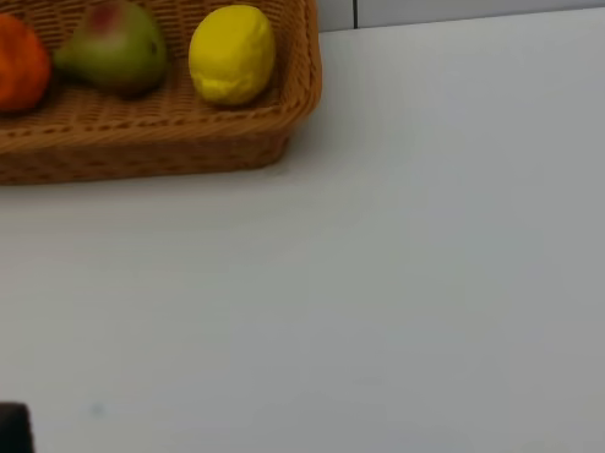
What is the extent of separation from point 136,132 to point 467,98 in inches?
10.46

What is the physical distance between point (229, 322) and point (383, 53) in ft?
1.00

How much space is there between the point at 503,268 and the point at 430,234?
0.05 meters

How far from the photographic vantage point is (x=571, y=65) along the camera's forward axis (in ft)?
2.02

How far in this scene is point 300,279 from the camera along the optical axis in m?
0.48

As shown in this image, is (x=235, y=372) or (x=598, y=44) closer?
(x=235, y=372)

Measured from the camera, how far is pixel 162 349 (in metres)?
0.45

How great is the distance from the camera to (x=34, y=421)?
42.2 centimetres

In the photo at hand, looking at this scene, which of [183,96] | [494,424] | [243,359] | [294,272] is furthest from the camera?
[183,96]

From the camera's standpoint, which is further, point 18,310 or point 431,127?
point 431,127

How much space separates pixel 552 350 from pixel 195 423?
0.685ft

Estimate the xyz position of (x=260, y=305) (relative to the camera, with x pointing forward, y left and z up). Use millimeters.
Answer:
(466, 27, -50)

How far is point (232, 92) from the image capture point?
559 millimetres

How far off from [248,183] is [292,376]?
17.2 centimetres

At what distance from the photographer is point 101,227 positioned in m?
0.53

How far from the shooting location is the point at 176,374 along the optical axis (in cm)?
43.6

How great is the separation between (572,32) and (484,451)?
40.9cm

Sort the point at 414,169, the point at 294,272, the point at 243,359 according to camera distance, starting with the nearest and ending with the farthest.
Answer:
1. the point at 243,359
2. the point at 294,272
3. the point at 414,169

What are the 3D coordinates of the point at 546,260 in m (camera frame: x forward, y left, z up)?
(0.473, -0.156, -0.022)

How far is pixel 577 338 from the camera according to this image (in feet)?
1.41

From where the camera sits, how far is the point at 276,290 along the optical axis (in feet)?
1.55

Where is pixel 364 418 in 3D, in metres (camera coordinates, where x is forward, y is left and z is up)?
(0.406, -0.034, -0.106)

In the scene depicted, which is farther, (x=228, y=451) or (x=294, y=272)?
(x=294, y=272)
